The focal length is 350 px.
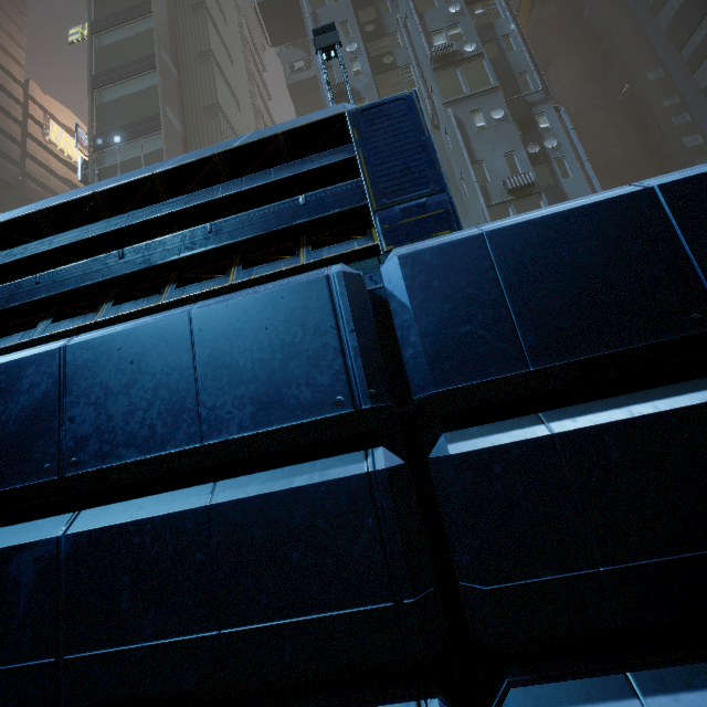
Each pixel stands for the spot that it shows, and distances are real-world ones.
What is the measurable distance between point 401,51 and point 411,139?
26.1 meters

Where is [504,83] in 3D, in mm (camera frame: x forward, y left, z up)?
(20078, -8565, 15341)

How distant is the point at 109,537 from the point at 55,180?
203ft

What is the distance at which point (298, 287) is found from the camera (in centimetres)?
175

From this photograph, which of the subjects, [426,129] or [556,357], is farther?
[426,129]

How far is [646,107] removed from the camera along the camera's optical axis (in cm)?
2803

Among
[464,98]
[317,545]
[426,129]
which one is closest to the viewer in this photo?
[317,545]

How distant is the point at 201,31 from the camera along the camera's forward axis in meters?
31.0

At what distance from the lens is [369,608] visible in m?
1.38

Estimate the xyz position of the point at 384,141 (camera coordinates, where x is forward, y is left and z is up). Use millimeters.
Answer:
(2381, -212, 1425)

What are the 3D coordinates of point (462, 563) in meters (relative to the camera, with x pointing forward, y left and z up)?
(1.42, -0.44, -0.85)

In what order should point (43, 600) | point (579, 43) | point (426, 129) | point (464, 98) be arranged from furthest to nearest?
point (579, 43) → point (464, 98) → point (426, 129) → point (43, 600)

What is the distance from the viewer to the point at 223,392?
5.55 ft

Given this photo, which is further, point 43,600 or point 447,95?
point 447,95

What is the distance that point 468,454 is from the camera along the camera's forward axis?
1.45 m

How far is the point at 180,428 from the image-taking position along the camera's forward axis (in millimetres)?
1685

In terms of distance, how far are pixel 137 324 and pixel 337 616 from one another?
5.53 feet

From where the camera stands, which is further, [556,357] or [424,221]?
[424,221]

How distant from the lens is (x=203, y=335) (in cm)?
178

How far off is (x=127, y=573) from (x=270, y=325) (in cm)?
127

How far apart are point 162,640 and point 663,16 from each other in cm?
4628

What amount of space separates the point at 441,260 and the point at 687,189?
43.2 inches

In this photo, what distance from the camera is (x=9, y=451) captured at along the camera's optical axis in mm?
1809
